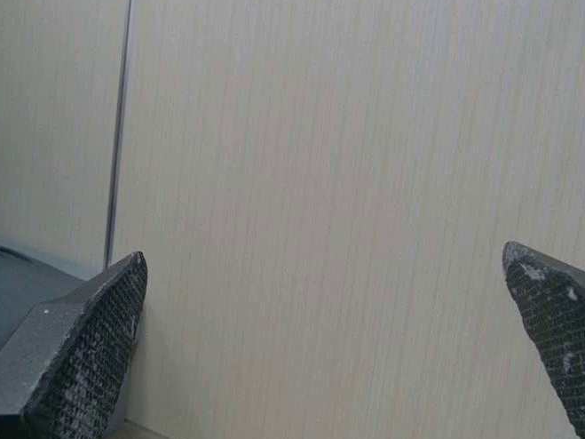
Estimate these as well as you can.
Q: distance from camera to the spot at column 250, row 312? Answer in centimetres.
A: It's roughly 96.9 centimetres from the lens.
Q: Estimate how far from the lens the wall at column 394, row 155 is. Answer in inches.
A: Looks like 33.8 inches.
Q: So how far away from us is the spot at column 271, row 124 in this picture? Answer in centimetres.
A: Approximately 93.8 centimetres.
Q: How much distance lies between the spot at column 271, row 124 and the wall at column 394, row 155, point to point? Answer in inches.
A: Approximately 10.4 inches.
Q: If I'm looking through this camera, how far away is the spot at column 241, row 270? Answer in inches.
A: Depth: 38.3 inches.
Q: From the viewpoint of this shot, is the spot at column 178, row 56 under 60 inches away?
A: Yes.
